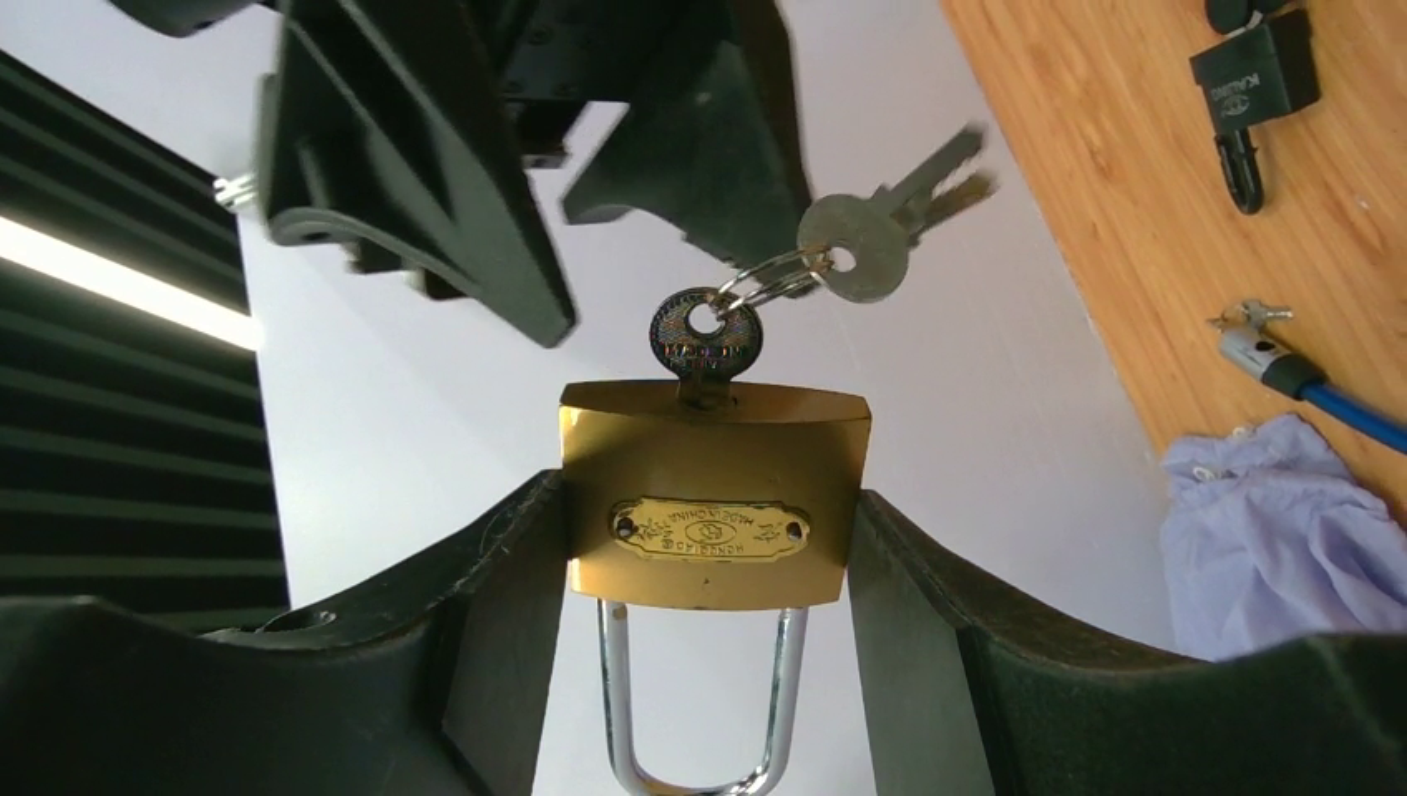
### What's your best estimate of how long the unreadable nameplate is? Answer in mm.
It's 37 mm long.

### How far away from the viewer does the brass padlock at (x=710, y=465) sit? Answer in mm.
129 mm.

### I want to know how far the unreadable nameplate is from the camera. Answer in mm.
Close to 134 mm.

